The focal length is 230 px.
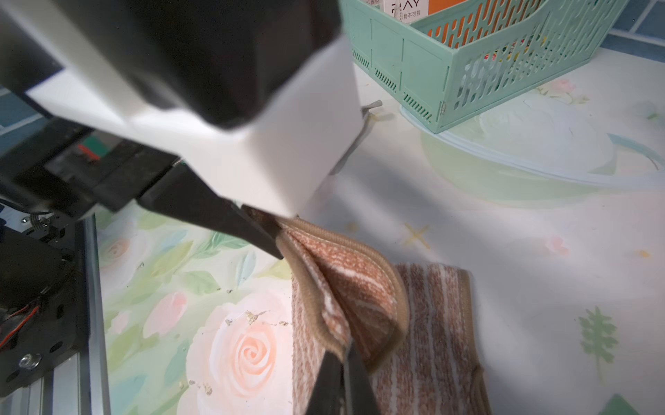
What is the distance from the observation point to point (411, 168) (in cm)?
26.9

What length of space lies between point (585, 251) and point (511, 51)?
20.1 cm

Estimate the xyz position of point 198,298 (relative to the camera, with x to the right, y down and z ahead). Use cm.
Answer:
(-13.1, 7.6, 22.4)

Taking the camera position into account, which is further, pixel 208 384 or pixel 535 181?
pixel 535 181

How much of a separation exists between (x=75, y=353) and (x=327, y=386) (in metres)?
0.282

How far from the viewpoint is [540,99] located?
29.9 cm

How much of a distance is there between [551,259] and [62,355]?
43.0 cm

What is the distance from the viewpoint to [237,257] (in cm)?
24.1

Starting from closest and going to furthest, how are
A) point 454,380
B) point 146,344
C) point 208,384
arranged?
1. point 454,380
2. point 208,384
3. point 146,344

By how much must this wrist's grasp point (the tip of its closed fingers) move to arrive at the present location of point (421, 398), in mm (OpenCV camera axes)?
(57, 64, 61)

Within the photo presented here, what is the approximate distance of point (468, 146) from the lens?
0.275 metres

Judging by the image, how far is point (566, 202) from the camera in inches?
8.72

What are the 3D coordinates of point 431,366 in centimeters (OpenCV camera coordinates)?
(6.8, 10.1, 16.5)

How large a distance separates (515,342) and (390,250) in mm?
109

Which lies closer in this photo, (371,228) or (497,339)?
(497,339)

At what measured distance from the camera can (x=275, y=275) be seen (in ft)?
0.736

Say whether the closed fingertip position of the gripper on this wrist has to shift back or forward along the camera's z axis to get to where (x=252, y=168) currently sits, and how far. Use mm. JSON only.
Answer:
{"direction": "back", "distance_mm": 44}

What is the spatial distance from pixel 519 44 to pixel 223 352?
15.86 inches

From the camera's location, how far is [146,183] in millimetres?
97

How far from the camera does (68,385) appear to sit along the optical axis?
0.200m

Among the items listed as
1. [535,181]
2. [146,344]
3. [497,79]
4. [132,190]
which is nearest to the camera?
[132,190]

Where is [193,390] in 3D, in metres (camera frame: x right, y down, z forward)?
(-0.112, 0.130, 0.183)

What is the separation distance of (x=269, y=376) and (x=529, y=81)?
42.1cm

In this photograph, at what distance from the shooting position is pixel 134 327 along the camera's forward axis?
0.218 meters

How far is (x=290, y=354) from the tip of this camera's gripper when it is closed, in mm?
112

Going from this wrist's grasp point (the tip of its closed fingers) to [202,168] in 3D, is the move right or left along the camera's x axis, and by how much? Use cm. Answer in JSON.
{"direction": "left", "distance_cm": 3.5}

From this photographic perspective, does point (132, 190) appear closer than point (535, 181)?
Yes
